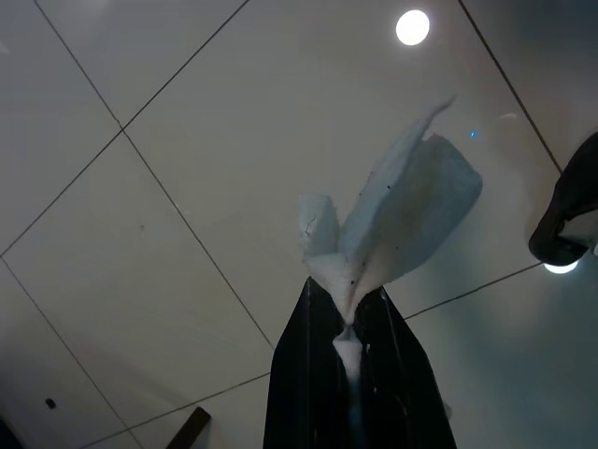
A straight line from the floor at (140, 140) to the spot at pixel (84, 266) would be 34.6 cm long.
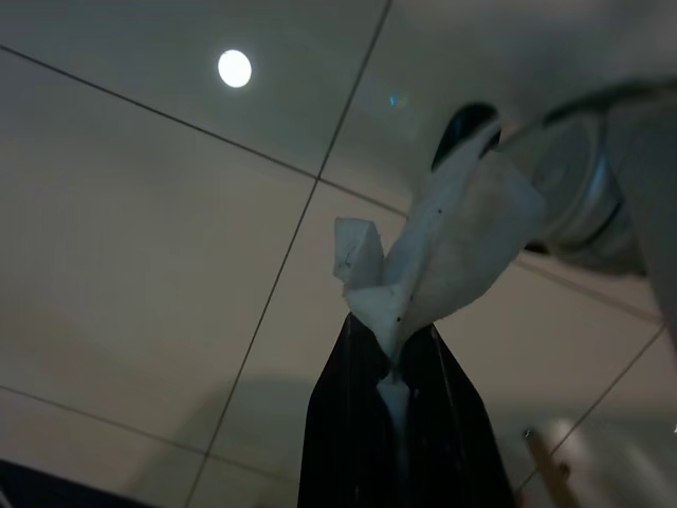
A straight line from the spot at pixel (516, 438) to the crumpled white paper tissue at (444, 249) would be 90.6 cm long.
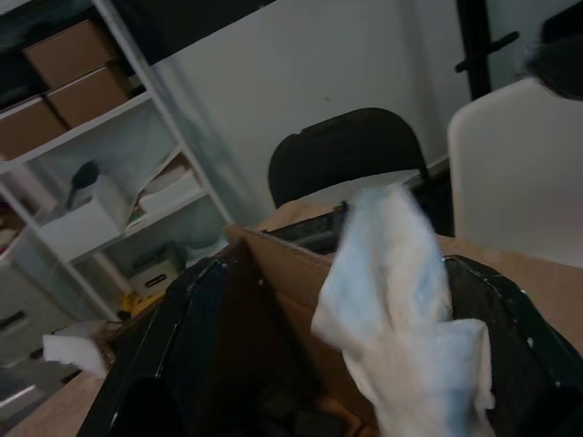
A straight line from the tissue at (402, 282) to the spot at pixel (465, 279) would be 1.5 cm long.
